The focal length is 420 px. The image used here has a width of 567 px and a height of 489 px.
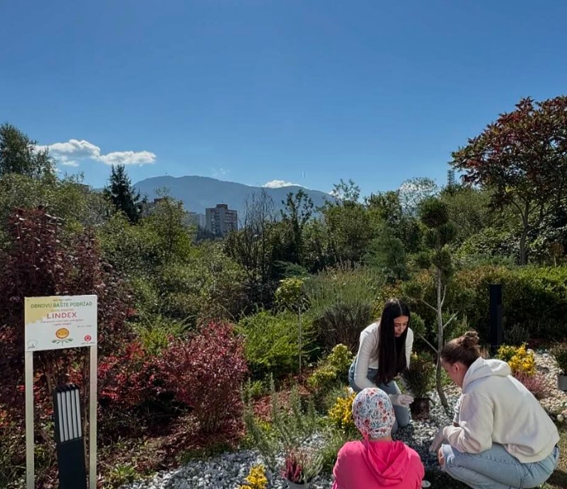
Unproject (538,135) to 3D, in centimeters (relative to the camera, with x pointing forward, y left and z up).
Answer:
(971, -623, 264)

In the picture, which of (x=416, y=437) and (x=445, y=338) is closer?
(x=416, y=437)

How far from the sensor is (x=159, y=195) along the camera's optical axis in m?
20.2

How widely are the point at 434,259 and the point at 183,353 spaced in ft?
7.96

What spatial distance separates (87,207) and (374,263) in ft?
27.5

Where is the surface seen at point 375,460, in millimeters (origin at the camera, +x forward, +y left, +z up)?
(1954, -451, -1055)

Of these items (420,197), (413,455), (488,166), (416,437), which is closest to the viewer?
(413,455)

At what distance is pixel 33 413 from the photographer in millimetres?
3079

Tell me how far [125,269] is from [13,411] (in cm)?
683

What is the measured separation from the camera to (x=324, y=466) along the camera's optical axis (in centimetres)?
314

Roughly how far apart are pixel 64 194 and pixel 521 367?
12.7m

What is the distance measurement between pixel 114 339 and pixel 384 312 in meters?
2.24

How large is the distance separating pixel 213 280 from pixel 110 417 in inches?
223

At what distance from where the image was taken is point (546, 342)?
5.84 m

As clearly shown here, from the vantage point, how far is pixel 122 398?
4.23m

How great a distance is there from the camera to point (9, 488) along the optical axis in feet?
10.7

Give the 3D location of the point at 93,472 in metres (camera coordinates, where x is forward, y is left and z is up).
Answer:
(2.86, 1.21, -1.49)

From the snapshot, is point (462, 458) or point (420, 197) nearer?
point (462, 458)

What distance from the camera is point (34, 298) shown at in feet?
8.84

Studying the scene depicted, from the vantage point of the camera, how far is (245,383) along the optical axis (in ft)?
16.8

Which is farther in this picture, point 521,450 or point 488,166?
point 488,166

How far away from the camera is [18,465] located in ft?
11.5

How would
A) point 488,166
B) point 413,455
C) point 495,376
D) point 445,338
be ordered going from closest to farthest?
point 413,455 → point 495,376 → point 445,338 → point 488,166
